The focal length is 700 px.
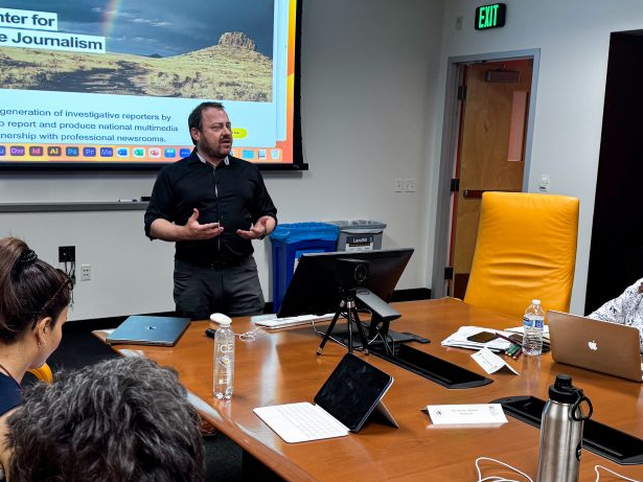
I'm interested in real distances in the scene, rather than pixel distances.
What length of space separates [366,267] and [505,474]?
3.24 ft

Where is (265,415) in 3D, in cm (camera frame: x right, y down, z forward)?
(-15, 45, 181)

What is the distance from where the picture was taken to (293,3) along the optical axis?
5.07 meters

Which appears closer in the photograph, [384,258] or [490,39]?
[384,258]

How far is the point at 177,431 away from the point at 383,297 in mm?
1883

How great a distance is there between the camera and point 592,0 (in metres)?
4.79

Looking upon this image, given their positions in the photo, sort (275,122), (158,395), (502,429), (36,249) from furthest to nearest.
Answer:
(275,122) → (36,249) → (502,429) → (158,395)

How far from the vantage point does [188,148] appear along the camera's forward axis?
477 cm

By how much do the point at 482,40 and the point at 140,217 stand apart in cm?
300

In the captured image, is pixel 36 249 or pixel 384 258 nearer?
pixel 384 258

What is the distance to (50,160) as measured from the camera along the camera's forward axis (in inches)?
169

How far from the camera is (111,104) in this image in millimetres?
4449

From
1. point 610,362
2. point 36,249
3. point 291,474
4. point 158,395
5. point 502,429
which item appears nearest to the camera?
point 158,395

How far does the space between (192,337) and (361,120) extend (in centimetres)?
353

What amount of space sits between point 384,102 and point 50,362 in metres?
3.29

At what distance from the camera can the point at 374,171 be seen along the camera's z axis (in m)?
5.83

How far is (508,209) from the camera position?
347 cm

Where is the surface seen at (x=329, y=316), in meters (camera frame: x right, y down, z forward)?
(0.03, 0.30, 2.82)

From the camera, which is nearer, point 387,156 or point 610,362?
point 610,362

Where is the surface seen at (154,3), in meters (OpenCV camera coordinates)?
(-1.10, -1.57, 4.53)

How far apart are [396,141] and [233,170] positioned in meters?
2.75

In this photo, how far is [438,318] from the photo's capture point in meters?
2.93

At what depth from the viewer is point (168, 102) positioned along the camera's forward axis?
15.3ft
